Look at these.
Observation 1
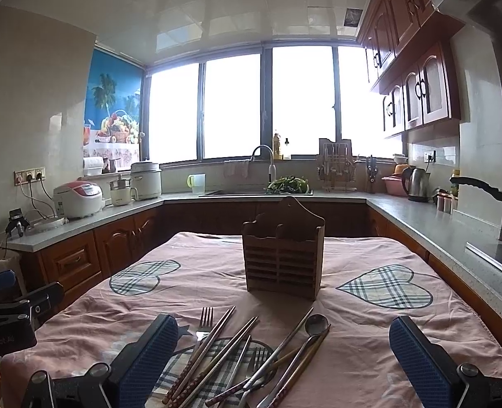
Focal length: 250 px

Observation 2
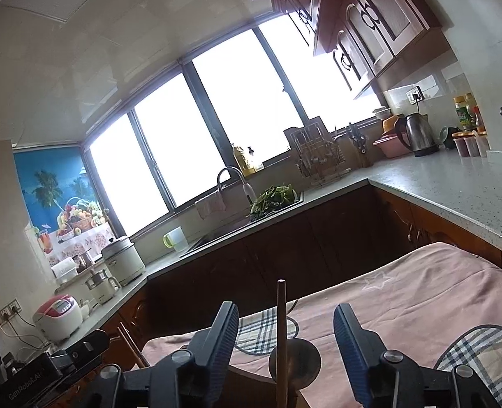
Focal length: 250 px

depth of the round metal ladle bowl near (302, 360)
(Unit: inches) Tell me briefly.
5.5 inches, roughly.
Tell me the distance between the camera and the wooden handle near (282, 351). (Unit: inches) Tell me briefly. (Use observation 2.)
Somewhere near 5.0 inches.
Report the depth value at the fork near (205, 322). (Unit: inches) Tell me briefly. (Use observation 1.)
14.9 inches, roughly.
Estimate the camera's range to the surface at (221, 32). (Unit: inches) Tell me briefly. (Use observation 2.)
Approximately 70.9 inches.
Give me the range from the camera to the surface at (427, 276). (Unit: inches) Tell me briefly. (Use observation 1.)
About 17.8 inches from the camera.
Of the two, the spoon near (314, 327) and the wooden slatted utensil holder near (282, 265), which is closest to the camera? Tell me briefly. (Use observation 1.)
The spoon is the nearer one.
